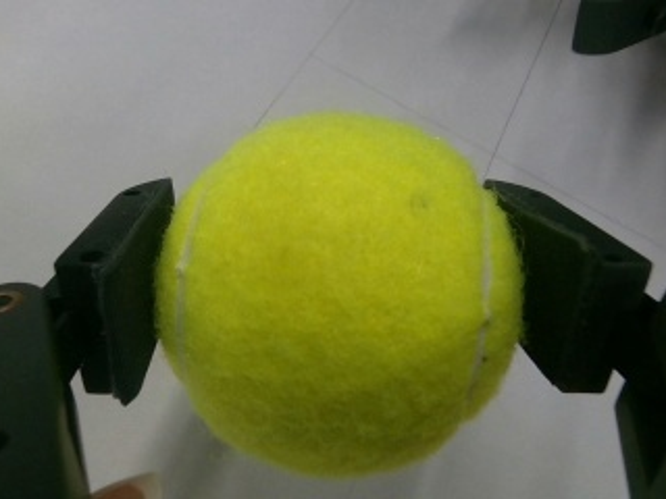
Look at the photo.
lens-to-spot at <436, 425> distance (inches) = 3.1
deeper object, the spot at <354, 102> vs the spot at <319, 348> = spot at <354, 102>
the spot at <631, 167> camera depth (inches) = 8.6
dist the spot at <556, 263> to the spot at <354, 102> (inches) = 5.2
the spot at <556, 263> depth (inches) = 3.5
3D dist the spot at <436, 425> to the spot at <383, 433> (inches) = 0.4
the spot at <383, 433> observed depth (inches) = 3.0
